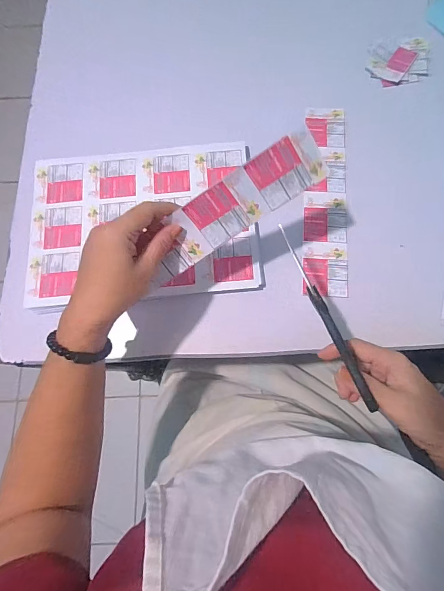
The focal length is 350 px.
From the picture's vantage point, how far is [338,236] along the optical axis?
453mm

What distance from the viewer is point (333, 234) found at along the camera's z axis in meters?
0.453

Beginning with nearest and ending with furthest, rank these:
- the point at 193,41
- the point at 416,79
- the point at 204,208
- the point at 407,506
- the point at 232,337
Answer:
the point at 407,506 → the point at 204,208 → the point at 232,337 → the point at 416,79 → the point at 193,41

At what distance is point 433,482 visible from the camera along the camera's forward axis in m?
0.266

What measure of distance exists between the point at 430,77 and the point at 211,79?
35.8 centimetres

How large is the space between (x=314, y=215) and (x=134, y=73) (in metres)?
0.400

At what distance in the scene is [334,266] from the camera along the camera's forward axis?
0.444 meters

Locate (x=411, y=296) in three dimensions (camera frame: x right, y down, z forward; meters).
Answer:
(0.245, 0.001, 0.436)

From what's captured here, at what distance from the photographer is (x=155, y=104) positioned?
574 mm

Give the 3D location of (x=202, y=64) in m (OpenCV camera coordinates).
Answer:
(-0.035, -0.415, 0.584)

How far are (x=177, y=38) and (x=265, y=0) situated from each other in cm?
16.8

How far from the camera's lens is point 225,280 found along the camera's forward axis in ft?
1.436

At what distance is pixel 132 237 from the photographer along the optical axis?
0.318 metres

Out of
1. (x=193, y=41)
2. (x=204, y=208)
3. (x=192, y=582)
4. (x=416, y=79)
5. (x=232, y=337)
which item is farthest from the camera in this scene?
(x=193, y=41)

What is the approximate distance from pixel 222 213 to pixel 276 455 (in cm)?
22.9

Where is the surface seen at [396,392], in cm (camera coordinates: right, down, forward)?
(16.0, 8.8, 31.8)

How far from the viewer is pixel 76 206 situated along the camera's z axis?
47.1 cm

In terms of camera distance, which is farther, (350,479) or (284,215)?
(284,215)

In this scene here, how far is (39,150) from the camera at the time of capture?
0.499m

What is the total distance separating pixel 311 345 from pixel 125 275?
24.2cm

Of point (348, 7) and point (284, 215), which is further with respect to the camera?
point (348, 7)

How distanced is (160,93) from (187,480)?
1.909 feet

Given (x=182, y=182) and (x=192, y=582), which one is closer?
(x=192, y=582)
